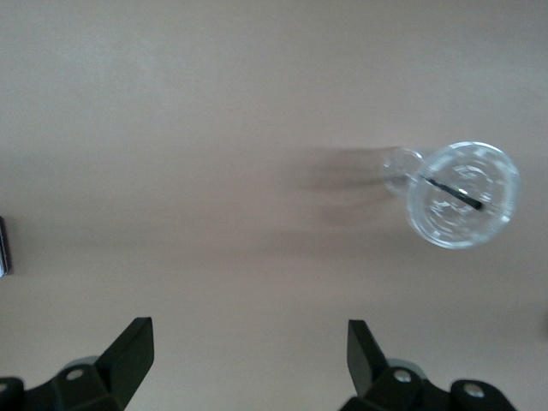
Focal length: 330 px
Judge whether point (x=73, y=302) lies more than 40 centimeters away from the camera. Return a boolean. -> true
How far is point (x=73, y=302) from point (x=245, y=132) (cm)? -> 35.2
Now determine: point (x=449, y=276) or point (x=322, y=102), which is farther from the camera? -> point (x=449, y=276)
What's the front-to-back distance from point (x=26, y=396) to point (x=384, y=64), relative to the camera (cm)? -> 29.5
